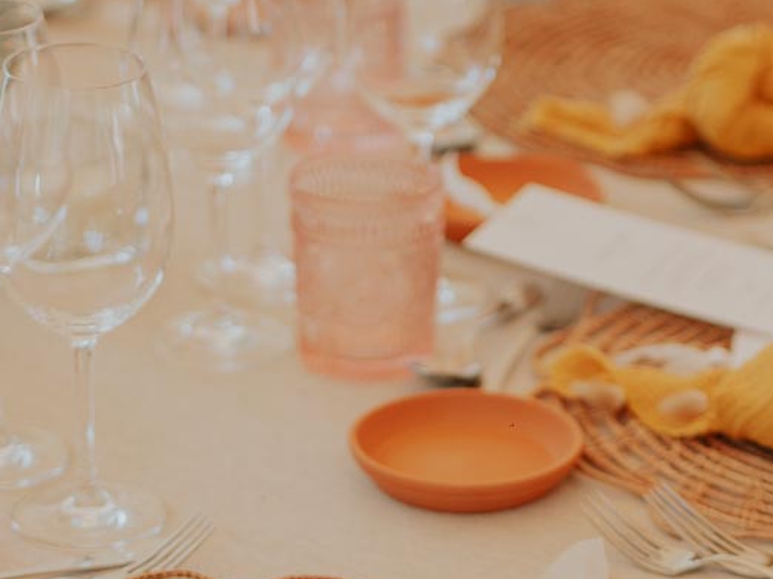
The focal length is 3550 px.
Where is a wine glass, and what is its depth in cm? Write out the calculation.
Pixel: (82, 248)
Endpoints: (71, 45), (94, 554)
Span in the image = √((94 − 71)² + (554 − 45)²) = 510 px
Actual span ≈ 22.5 cm
Distance = focal length × actual span / span in the image = 3550 × 22.5 / 510 = 156.6 cm
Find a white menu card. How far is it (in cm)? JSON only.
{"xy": [674, 265], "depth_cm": 184.8}
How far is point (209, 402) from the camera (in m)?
1.715
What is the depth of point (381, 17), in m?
1.834
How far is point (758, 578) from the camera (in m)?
1.604
